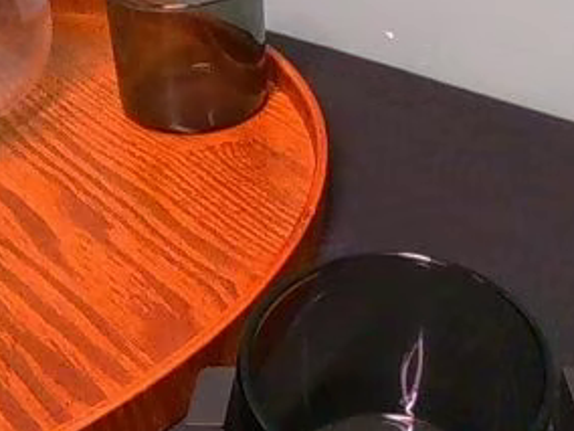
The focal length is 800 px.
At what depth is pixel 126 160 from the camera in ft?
1.10

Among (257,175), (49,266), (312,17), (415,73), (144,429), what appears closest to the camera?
(144,429)

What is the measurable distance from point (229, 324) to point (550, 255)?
0.399ft

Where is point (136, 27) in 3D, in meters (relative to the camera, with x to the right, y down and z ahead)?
(-0.061, -0.077, 0.329)

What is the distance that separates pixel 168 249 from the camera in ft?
0.94

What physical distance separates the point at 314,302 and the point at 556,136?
19.9 cm

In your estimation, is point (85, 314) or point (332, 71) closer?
point (85, 314)

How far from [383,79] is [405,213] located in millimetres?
115

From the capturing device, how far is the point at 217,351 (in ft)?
0.77

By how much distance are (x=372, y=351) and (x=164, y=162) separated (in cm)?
15.3

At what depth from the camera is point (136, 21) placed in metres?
0.33

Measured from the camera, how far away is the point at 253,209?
30.4 centimetres

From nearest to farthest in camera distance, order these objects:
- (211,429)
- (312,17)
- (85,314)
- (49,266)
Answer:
1. (211,429)
2. (85,314)
3. (49,266)
4. (312,17)

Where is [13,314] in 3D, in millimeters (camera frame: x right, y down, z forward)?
(-86, 31, 265)

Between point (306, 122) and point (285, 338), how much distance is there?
16.7cm

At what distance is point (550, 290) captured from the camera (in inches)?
10.56

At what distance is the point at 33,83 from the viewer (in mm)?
360

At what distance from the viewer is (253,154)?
33.4 cm

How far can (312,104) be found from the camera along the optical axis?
34.1cm

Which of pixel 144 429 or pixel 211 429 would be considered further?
pixel 144 429

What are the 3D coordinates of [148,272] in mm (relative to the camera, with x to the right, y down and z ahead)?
(-46, 19, 278)

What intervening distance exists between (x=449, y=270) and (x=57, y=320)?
13.1 cm

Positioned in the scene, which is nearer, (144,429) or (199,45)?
(144,429)
